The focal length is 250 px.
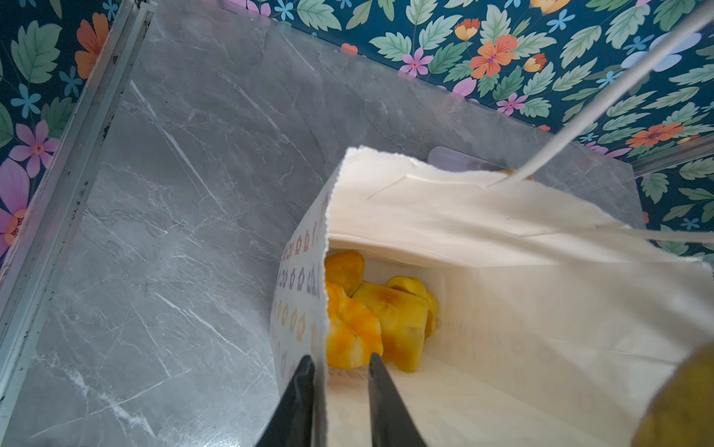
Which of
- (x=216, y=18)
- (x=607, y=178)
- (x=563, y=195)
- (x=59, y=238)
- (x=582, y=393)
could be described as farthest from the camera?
(x=607, y=178)

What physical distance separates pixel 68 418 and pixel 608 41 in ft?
2.873

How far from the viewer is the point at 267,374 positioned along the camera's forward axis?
303mm

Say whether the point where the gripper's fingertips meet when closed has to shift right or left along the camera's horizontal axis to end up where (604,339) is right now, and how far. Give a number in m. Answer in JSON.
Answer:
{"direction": "right", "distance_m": 0.179}

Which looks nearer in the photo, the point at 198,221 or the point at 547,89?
the point at 198,221

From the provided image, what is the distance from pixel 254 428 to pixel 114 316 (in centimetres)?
19.4

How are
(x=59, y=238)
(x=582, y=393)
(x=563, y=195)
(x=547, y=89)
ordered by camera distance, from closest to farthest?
(x=563, y=195)
(x=582, y=393)
(x=59, y=238)
(x=547, y=89)

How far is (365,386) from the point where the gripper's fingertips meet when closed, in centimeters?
13.3

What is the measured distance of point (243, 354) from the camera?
0.299 meters

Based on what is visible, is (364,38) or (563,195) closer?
(563,195)

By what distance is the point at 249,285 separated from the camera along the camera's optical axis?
317 millimetres

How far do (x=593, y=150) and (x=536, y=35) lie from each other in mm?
397

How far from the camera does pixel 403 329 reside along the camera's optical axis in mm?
273

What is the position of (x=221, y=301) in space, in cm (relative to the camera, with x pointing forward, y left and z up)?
(30.4, 14.7, -8.6)

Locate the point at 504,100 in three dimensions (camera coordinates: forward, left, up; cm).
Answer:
(54.9, -35.8, 25.9)

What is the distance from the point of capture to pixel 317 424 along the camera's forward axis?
81mm

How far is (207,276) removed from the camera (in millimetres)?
305

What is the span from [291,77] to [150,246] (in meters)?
0.307

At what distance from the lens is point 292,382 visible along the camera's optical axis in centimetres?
7.8

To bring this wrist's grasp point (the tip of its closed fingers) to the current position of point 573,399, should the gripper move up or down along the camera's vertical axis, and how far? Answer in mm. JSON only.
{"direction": "down", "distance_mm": 66}

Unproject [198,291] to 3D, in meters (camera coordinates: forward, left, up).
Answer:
(0.299, 0.173, -0.073)

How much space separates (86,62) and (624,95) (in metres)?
0.955

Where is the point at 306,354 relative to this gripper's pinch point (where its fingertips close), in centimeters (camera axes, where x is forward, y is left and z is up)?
(-0.1, 1.3, 0.6)

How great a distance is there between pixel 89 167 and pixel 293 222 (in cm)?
25.8

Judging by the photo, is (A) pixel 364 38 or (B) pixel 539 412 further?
(A) pixel 364 38

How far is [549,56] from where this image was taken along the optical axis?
0.452m

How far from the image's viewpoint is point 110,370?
25.9cm
